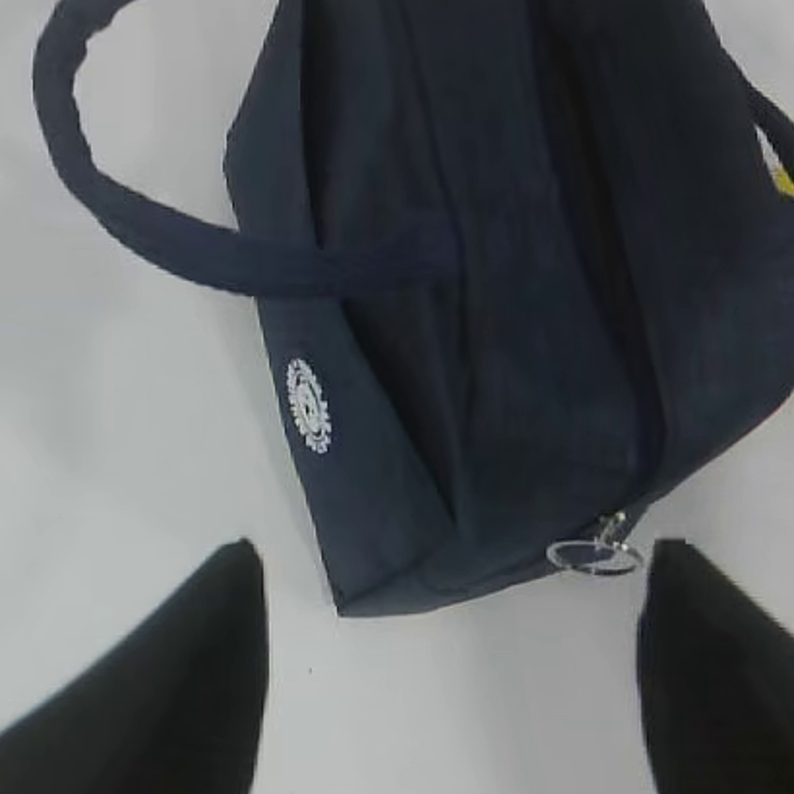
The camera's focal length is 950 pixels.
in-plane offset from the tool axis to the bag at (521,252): Right by 1.7 cm; up by 1.4 cm
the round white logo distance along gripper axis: 19.6 cm
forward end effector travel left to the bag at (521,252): 12.1 cm
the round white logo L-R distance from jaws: Left by 4.7 cm
